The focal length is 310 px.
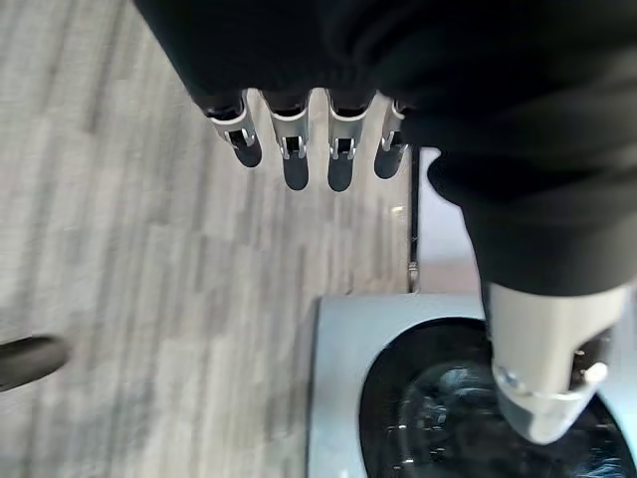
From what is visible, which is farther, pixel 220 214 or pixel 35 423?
pixel 220 214

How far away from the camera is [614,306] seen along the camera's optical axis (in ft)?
0.21

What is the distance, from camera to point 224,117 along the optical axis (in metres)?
0.11

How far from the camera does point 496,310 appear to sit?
0.263 ft

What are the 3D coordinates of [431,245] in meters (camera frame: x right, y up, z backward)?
(0.422, 0.044, -1.231)

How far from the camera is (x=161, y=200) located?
0.62m

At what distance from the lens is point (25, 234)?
482mm

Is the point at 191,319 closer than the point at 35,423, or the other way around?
the point at 35,423

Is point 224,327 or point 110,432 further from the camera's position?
point 224,327

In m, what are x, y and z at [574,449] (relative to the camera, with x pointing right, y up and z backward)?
(0.370, -0.286, -0.455)

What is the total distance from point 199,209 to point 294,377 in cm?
48.8

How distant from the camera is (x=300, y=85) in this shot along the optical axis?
7.0 cm

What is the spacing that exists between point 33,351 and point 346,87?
0.60 meters

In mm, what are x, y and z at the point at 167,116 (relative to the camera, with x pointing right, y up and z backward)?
(-328, 292, -646)

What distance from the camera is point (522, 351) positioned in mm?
80

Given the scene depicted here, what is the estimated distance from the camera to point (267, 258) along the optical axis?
0.79m

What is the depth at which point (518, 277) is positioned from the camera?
68 mm

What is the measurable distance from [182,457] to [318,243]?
59.5cm

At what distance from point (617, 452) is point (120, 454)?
30.71 inches

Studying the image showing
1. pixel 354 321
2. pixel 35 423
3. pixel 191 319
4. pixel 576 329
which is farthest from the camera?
pixel 354 321

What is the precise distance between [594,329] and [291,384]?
82.4 cm

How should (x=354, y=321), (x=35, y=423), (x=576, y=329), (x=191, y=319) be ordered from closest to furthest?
(x=576, y=329) < (x=35, y=423) < (x=191, y=319) < (x=354, y=321)

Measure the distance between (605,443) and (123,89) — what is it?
99.3cm
